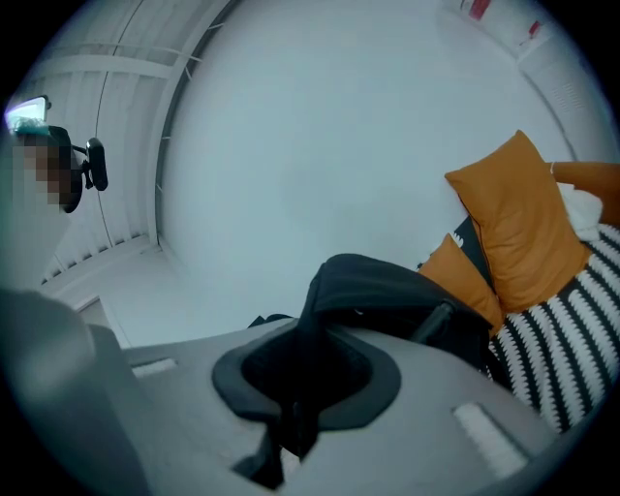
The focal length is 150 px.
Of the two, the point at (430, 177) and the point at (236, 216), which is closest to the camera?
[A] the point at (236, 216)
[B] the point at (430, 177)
[B] the point at (430, 177)
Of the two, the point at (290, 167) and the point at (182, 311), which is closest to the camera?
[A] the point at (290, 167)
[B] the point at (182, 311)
[A] the point at (290, 167)
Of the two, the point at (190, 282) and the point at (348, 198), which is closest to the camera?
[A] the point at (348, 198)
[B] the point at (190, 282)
[A] the point at (348, 198)
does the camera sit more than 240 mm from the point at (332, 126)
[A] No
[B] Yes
[B] Yes
